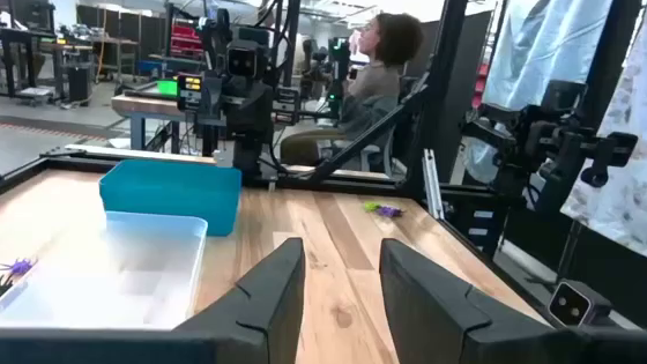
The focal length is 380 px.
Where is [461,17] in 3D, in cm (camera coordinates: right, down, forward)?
(26.0, -30.9, 71.8)

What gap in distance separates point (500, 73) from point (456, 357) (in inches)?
123.15

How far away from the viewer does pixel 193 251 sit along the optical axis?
47.7cm

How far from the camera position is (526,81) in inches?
98.61

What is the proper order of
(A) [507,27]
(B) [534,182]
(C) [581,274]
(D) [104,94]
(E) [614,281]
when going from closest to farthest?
(B) [534,182], (E) [614,281], (C) [581,274], (A) [507,27], (D) [104,94]

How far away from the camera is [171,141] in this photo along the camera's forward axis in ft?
8.776

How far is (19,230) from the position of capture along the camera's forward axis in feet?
1.497

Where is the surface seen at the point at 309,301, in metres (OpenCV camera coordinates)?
(-0.016, 0.133, 0.413)

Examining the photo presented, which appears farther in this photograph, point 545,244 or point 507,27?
point 507,27

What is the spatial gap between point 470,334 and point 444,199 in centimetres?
80.5

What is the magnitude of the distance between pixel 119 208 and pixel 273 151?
0.350 m

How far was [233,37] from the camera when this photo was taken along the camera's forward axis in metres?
0.608

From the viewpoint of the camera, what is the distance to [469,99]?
3422mm

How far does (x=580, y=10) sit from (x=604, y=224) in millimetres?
1200

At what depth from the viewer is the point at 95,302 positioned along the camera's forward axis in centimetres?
35.3

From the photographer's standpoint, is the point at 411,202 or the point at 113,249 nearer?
the point at 113,249

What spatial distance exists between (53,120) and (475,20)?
4.650 metres

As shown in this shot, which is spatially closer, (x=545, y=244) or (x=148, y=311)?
(x=148, y=311)

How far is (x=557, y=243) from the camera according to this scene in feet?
7.258

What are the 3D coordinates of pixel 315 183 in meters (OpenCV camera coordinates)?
(-0.016, 0.003, 0.776)

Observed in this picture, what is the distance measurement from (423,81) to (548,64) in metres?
2.039

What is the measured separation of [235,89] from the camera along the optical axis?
0.574 metres

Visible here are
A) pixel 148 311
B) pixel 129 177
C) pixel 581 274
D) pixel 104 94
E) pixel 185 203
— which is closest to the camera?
pixel 148 311
